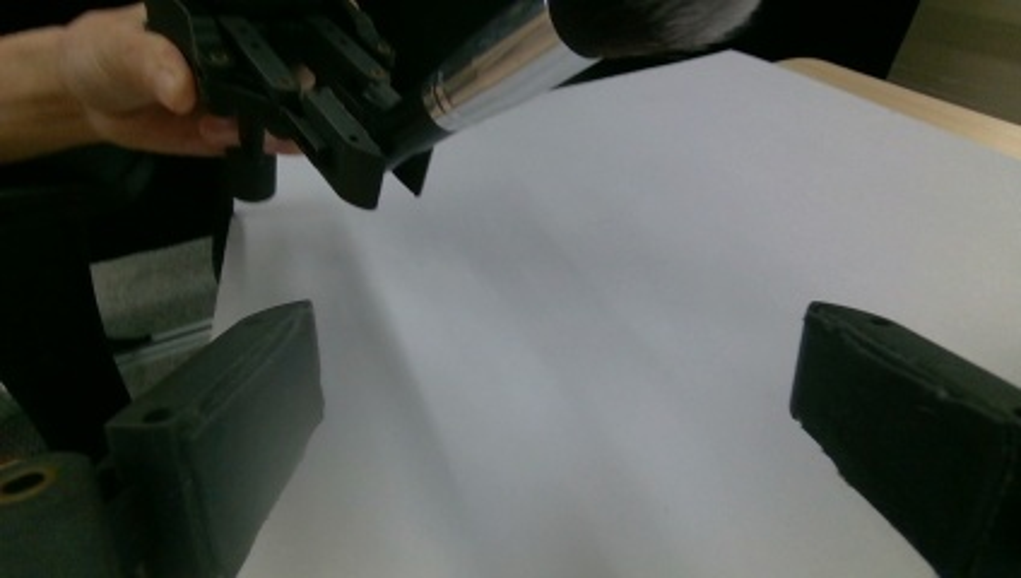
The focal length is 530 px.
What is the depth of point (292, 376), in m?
0.080
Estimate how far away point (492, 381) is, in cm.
23.5
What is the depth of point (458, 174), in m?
0.394
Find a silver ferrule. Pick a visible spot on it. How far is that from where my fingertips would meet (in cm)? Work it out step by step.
Where the fingertips would meet: pixel (550, 318), depth ≈ 11.2 cm
Silver ferrule: pixel (516, 59), depth ≈ 12.0 cm
Forward = object depth - fingertip depth = 12.0 - 11.2 = 0.8 cm
Right of the fingertips ≈ -0.7 cm
Down from the fingertips ≈ -5.9 cm
Distance = √(forward² + right² + down²) = √(0.8² + (-0.7)² + (-5.9)²) = 6.0 cm
